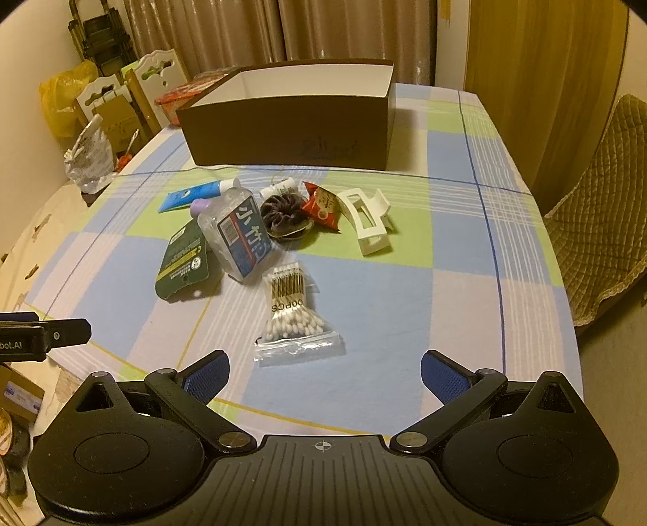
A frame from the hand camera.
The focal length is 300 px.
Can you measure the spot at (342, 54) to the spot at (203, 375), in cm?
173 cm or so.

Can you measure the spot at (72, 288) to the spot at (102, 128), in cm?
119 cm or so.

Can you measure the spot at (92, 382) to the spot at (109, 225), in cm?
48 cm or so.

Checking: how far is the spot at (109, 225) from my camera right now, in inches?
Approximately 16 in.

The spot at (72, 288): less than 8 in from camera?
No

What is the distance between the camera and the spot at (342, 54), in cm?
Maybe 129 cm.

